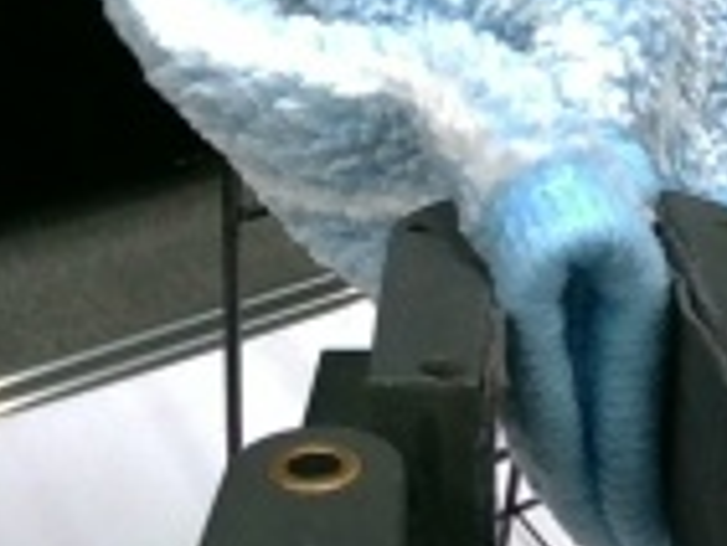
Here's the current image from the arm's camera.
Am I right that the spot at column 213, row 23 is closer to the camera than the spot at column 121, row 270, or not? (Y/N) Y
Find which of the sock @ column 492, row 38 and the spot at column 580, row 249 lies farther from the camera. the sock @ column 492, row 38
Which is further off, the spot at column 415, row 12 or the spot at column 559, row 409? the spot at column 415, row 12
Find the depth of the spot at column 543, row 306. 8.9cm
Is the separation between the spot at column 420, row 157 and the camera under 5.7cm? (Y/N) N
